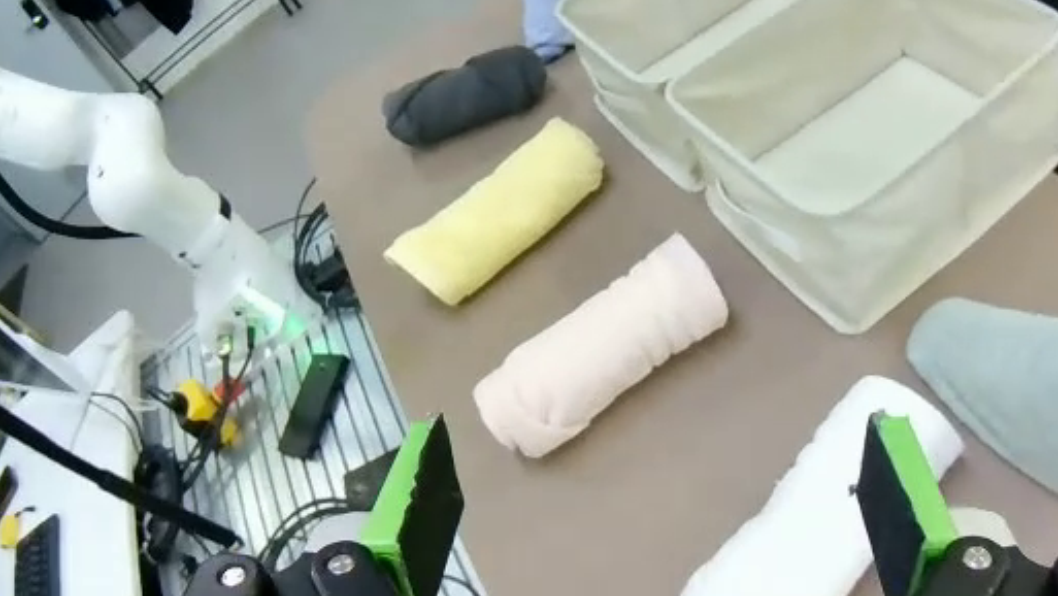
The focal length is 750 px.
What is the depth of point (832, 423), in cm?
47.2
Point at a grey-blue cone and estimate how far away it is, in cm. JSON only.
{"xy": [1044, 388], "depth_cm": 37.1}
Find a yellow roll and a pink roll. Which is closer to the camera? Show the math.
Yellow roll: pixel (500, 209), depth ≈ 71.2 cm
Pink roll: pixel (603, 345), depth ≈ 56.5 cm
Compare the depths: 56.5 < 71.2
Answer: pink roll
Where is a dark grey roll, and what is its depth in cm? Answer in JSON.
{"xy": [467, 91], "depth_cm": 86.9}
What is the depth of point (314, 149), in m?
1.03
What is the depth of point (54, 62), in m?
3.20
